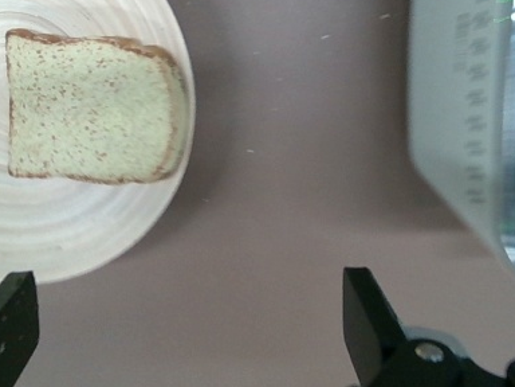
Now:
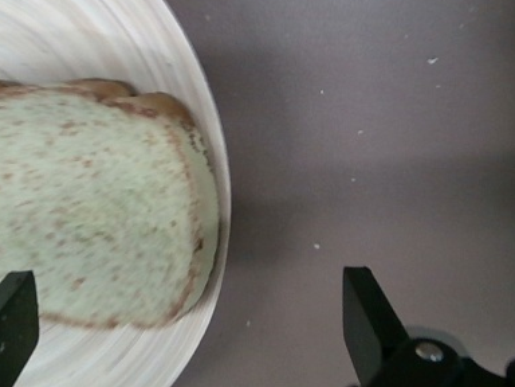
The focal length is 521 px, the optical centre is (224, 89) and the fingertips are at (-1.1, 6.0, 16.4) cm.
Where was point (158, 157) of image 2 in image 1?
[153, 80]
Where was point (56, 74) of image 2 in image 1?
[94, 33]
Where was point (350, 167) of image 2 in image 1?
[272, 101]
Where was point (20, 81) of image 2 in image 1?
[72, 36]
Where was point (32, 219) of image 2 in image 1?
[77, 118]
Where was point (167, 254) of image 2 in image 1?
[156, 137]
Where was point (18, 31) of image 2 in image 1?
[72, 6]
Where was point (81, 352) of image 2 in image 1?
[101, 203]
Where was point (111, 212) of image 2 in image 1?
[124, 113]
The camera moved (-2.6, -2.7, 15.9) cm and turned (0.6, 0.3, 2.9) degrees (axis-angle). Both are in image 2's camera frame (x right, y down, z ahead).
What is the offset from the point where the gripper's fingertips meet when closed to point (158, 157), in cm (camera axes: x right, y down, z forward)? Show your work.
In image 1: (153, 80)
Lens distortion: small
With the camera's turn undone = (153, 80) rotated by (-0.6, -0.3, -2.9) degrees = (150, 89)
Parallax in y = 89 − 157 = -68 px
Pixels from centre = 89 − 89 = 0 px
Depth = (focal length × move down − pixels from centre × move ahead) ÷ parallax = (521 × (-2.7) − 0 × 15.9) ÷ (-68) = (-1406.7 − 0) ÷ (-68) = -1406.7 ÷ (-68) = 20.7 cm
Right of the camera = (x − centre x) × depth ÷ focal length = (158 − 224) × 20.7 ÷ 521 = -2.6 cm
Down from the camera = (y − centre y) × depth ÷ focal length = (157 − 89) × 20.7 ÷ 521 = 2.7 cm
From the fingertips = (right, down, depth) − fingertips = (-2.6, 2.7, 20.7) − (-1.1, 6.0, 16.4) = (-1.5, -3.3, 4.3) cm
Between the fingers? no
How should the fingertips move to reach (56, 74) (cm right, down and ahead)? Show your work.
In image 1: (94, 33)
Lens distortion: small
With the camera's turn undone = (94, 33) rotated by (-0.6, -0.3, -2.9) degrees = (89, 45)
Parallax in x = 89 − 56 = 33 px
Pixels from centre = 89 − 224 = -135 px
Depth = (focal length × move right − pixels from centre × move ahead) ÷ parallax = (521 × (-2.6) − (-135) × 15.9) ÷ 33 = (-1354.6 − (-2146.5)) ÷ 33 = 791.9 ÷ 33 = 24.0 cm
Right of the camera = (x − centre x) × depth ÷ focal length = (56 − 224) × 24.0 ÷ 521 = -7.7 cm
Down from the camera = (y − centre y) × depth ÷ focal length = (74 − 89) × 24.0 ÷ 521 = -0.7 cm
From the fingertips = (right, down, depth) − fingertips = (-7.7, -0.7, 24.0) − (-1.1, 6.0, 16.4) = (-6.6, -6.7, 7.6) cm
Between the fingers? no
